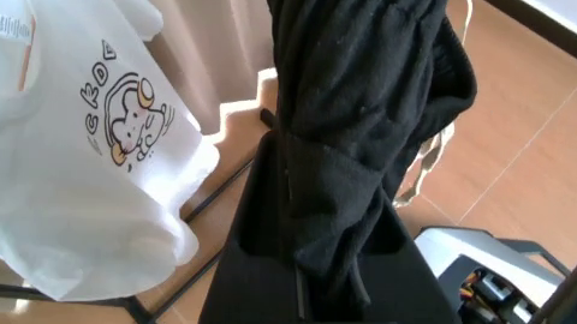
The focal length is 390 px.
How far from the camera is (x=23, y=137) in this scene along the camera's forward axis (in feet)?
1.31

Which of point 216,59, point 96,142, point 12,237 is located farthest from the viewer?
point 216,59

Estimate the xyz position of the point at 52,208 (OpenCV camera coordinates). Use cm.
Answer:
(-25.7, 5.0, 41.9)

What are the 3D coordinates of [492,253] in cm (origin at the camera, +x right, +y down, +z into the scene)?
(50.8, 22.9, 99.7)

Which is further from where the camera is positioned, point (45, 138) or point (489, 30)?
point (489, 30)

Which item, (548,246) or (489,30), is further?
(489,30)

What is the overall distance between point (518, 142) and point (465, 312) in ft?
2.39

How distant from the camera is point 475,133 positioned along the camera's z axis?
1452 mm

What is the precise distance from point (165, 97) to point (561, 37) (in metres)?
1.54

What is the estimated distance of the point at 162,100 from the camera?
0.73 metres

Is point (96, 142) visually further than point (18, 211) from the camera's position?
Yes

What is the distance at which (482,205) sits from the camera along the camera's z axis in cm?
133.8

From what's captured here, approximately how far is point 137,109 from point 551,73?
1.55m

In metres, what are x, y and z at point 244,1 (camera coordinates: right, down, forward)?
(-0.119, -0.438, 1.055)

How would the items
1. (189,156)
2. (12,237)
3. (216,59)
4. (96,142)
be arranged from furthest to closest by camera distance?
(216,59) > (189,156) > (96,142) > (12,237)

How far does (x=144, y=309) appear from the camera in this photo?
1.23 metres

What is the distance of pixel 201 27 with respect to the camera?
1027 mm

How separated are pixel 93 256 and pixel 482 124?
55.44 inches

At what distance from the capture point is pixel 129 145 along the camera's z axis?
641mm

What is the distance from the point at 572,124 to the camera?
4.736 ft

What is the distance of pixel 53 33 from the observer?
1.530 feet

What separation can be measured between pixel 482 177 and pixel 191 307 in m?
1.07

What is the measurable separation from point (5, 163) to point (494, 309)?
3.796 ft
